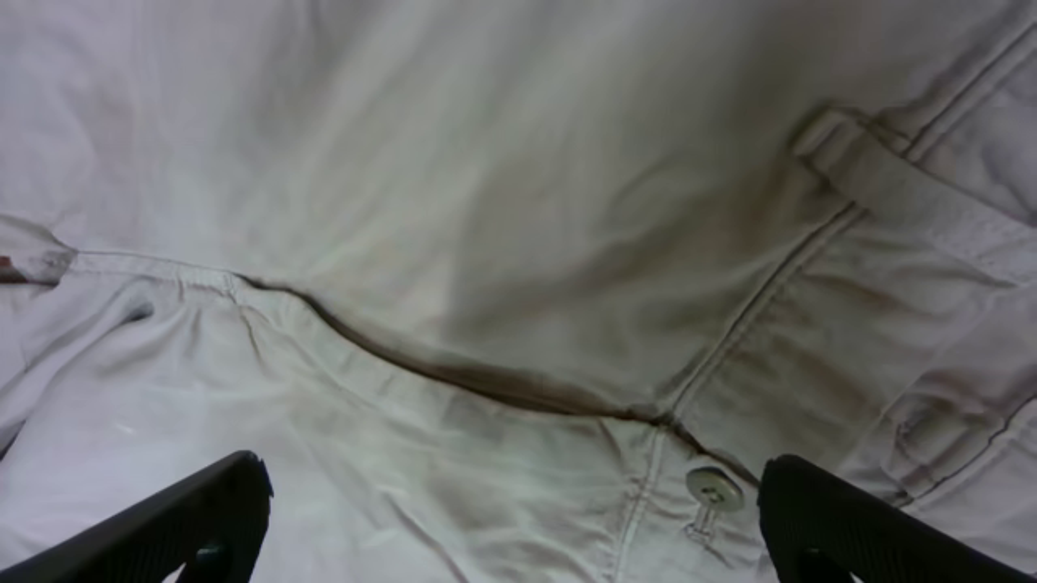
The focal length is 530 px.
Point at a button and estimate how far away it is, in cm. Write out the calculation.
Pixel: (715, 491)
Endpoints: (695, 470), (735, 510)
Apparent size = √((735 - 695)² + (510 - 470)²) = 57 px
True size ≈ 1.8 cm
Depth = focal length · true size / apparent size = 530 · 1.8 / 57 = 16.7 cm
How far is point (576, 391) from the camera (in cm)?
17.4
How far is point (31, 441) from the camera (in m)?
0.288
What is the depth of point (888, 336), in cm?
13.9
